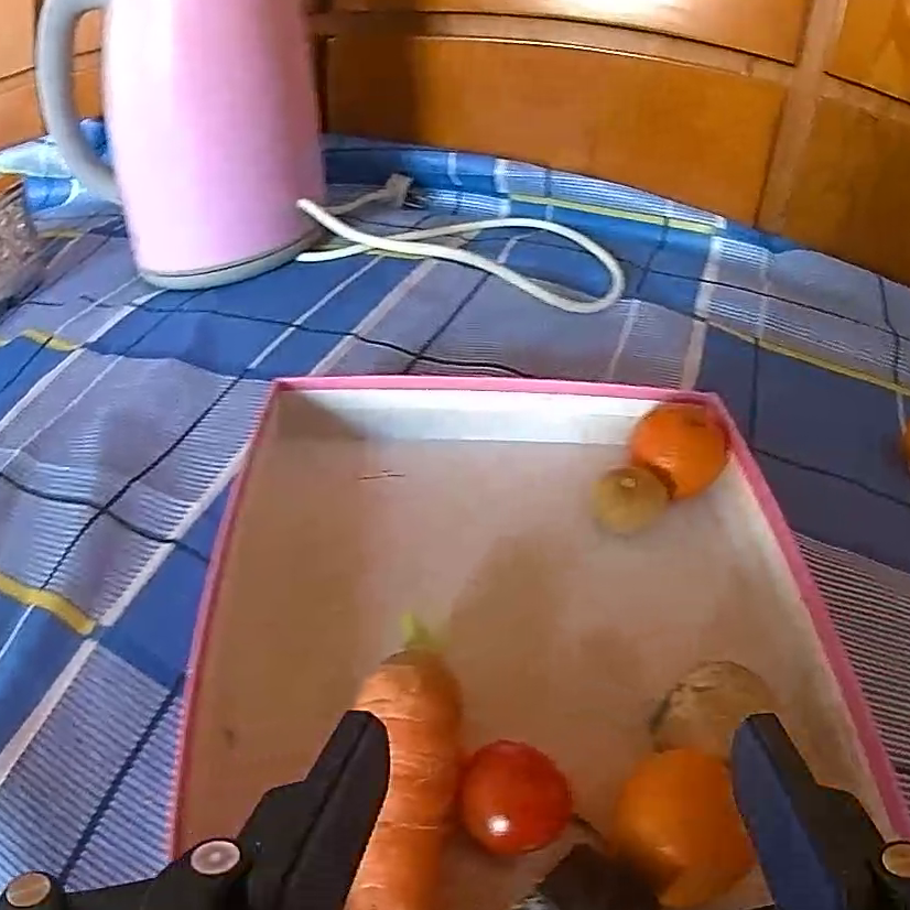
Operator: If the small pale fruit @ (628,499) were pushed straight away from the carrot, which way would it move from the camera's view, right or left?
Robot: Right.
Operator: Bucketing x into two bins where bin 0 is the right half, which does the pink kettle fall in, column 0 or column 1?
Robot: Column 1.
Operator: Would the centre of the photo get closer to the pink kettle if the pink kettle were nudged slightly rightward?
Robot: Yes.
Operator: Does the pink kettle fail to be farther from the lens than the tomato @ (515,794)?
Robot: No.
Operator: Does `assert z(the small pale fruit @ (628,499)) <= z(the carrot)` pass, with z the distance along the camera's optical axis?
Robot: No.
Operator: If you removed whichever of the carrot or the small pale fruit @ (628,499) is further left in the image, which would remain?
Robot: The small pale fruit.
